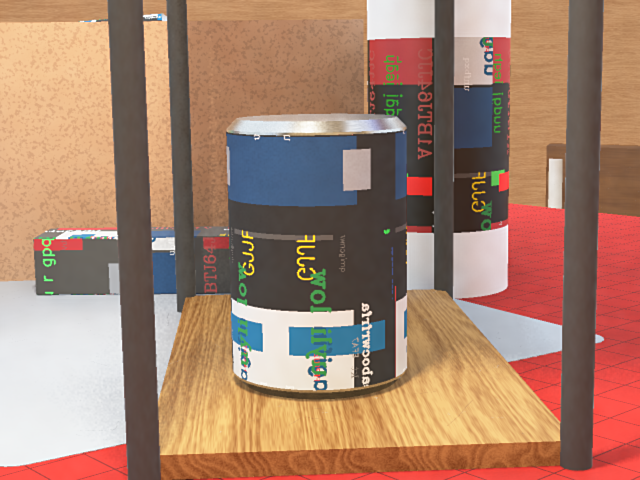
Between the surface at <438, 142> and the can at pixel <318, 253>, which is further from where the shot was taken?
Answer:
surface at <438, 142>
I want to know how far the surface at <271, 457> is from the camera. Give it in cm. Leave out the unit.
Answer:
38.4
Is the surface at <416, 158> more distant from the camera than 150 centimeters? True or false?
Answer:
false
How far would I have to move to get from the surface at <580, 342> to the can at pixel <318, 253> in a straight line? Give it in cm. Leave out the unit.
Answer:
10.7
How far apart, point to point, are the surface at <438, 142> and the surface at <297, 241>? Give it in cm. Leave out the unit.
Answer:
22.9
